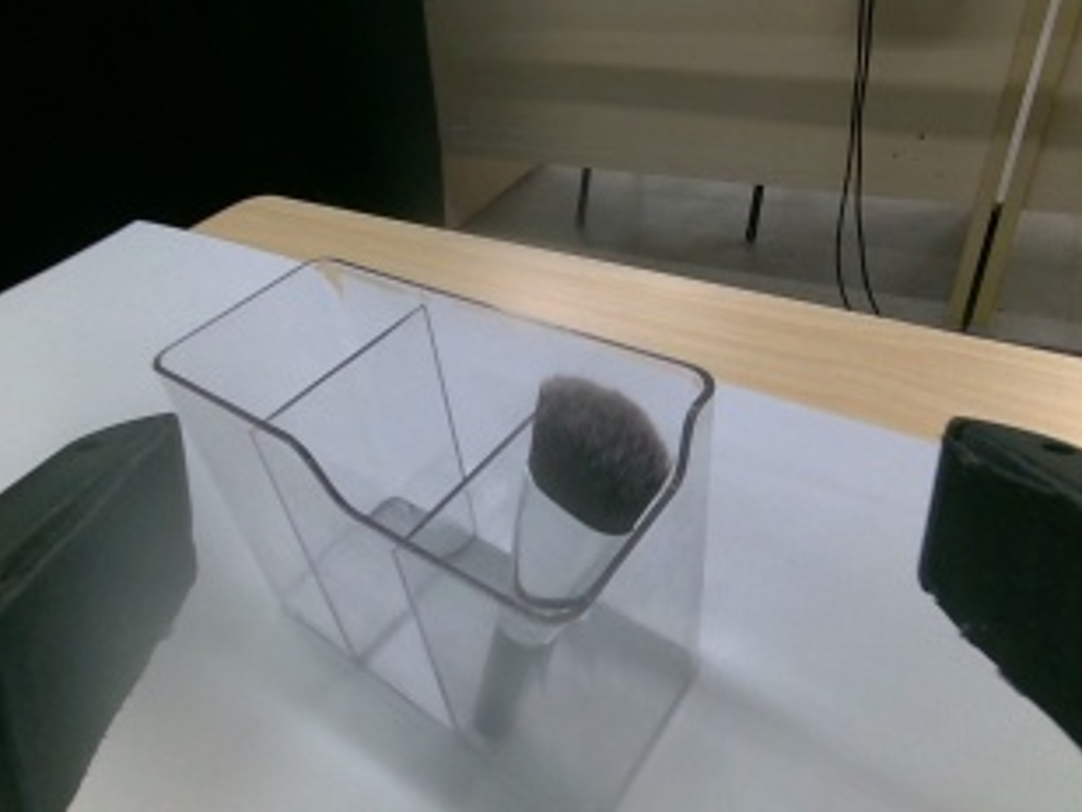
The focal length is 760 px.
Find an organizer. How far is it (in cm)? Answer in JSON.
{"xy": [355, 383], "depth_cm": 19.1}
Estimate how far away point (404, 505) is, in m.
0.223
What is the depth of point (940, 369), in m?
0.325
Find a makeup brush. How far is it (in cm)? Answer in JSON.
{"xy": [597, 453], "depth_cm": 9.8}
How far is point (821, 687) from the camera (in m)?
0.200
